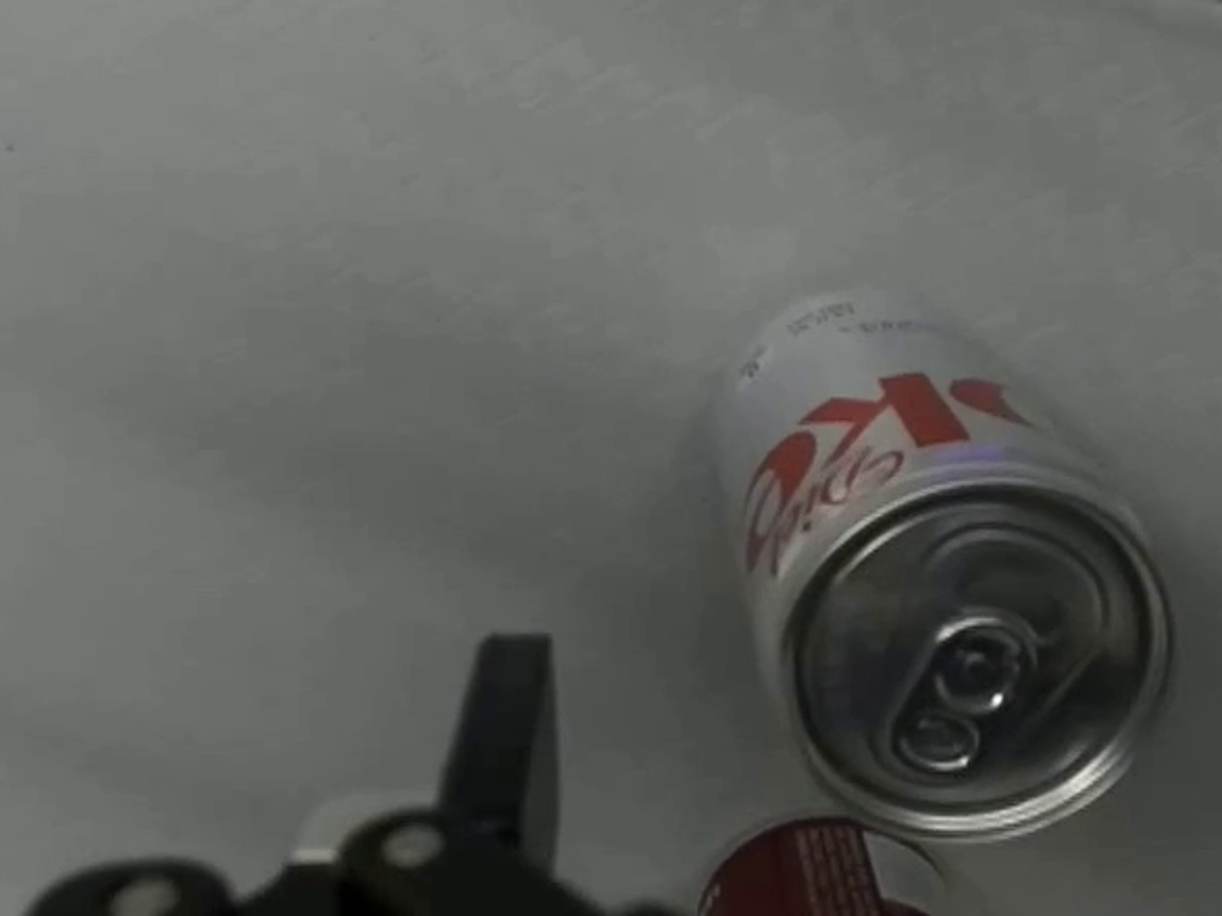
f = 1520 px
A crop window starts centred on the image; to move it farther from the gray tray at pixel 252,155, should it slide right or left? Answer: Right.
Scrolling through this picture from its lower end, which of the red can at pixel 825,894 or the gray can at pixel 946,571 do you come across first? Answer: The red can.
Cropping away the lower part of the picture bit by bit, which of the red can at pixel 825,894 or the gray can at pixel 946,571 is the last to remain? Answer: The gray can.
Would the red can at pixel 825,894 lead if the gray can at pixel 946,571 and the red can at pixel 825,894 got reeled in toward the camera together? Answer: No.
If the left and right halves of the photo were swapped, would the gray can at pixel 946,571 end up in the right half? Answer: No.
